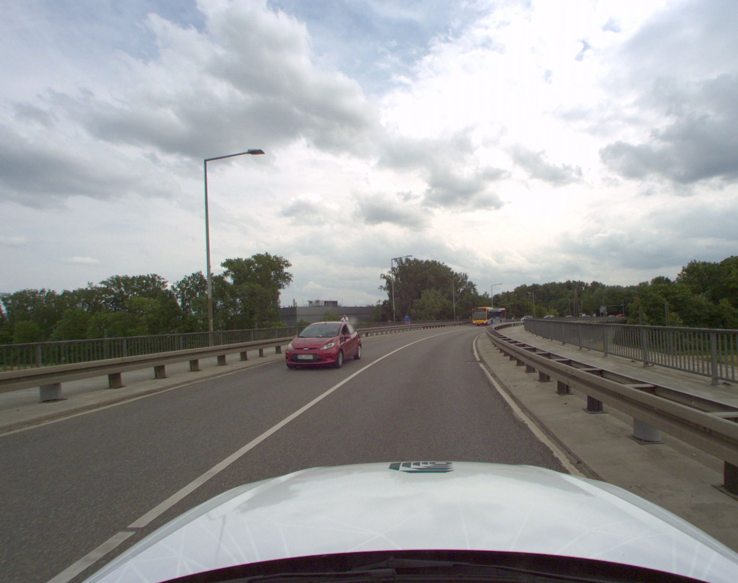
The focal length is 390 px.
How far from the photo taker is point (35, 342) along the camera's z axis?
10.2 meters

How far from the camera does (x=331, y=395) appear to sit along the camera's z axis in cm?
748

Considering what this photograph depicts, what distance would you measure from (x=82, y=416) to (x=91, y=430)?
3.40ft

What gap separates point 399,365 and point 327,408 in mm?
5868

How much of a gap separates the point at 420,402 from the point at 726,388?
16.7ft

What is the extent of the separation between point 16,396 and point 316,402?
19.7 feet

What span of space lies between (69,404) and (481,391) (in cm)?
736

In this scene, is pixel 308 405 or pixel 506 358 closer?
pixel 308 405

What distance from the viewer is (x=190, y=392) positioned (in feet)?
27.7

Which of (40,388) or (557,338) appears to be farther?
(557,338)

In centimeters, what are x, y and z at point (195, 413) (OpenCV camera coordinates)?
(-271, 194, 645)

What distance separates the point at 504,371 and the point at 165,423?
7289 mm

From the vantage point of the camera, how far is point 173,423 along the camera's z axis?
586cm

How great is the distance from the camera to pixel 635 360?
9337mm

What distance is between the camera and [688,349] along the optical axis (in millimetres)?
6948

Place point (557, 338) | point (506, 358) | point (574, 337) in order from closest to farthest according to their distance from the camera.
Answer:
point (506, 358), point (574, 337), point (557, 338)

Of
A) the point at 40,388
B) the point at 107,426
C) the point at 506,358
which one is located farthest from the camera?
the point at 506,358

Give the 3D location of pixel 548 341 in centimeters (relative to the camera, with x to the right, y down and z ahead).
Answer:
(847, 232, 1716)

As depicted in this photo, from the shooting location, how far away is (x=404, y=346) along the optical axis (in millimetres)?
19585

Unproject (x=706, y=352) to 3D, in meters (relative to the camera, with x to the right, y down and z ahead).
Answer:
(6.20, 1.09, 6.34)

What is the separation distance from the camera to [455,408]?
604cm

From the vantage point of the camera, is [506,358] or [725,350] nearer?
[725,350]

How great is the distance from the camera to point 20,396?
325 inches
